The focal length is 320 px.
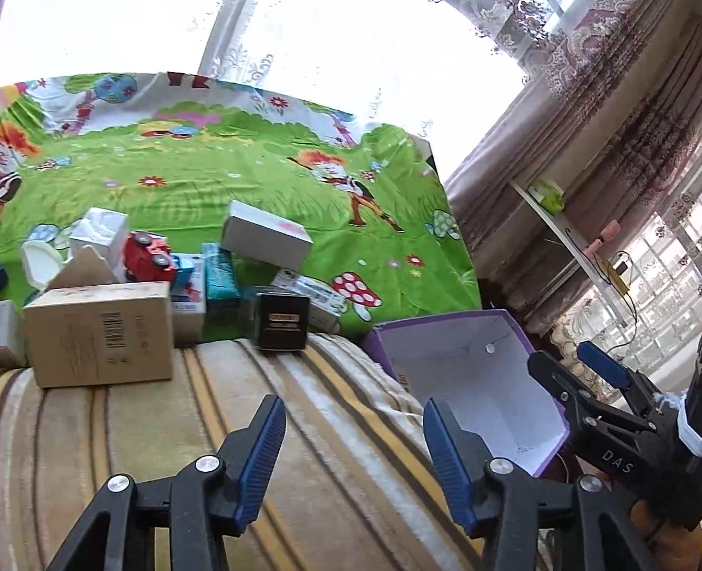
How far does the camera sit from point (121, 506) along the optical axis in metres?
0.047

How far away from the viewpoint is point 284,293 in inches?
8.64

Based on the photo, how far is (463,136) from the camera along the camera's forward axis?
1047mm

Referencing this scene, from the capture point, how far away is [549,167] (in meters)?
1.101

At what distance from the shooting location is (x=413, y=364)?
48.3 centimetres

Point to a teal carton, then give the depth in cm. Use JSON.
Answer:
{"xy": [221, 281], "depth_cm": 27.1}

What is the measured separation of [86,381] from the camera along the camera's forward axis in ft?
0.441

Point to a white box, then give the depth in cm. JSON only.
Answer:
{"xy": [267, 236], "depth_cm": 30.5}

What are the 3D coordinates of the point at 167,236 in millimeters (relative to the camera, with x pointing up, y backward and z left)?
(58, -312, 201)

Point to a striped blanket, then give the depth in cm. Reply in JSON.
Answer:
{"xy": [306, 497], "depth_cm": 12.1}

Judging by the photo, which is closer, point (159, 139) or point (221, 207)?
point (221, 207)

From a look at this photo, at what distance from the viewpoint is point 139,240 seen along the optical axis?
0.649ft

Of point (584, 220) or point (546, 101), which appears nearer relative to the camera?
point (546, 101)

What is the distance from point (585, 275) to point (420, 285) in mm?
1438

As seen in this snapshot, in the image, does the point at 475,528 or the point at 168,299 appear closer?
the point at 475,528

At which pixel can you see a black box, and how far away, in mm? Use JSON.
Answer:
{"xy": [283, 320], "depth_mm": 216}

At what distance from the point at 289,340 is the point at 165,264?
104 millimetres

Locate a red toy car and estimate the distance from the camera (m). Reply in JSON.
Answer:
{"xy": [150, 258], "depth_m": 0.199}

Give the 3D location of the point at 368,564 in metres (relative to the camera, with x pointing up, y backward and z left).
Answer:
(-0.117, -0.098, -0.008)

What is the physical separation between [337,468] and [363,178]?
58.5cm

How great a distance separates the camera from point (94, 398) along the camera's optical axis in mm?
131

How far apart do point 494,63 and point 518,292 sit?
1.271 m

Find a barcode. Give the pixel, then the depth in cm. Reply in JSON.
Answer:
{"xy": [115, 330], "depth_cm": 14.2}
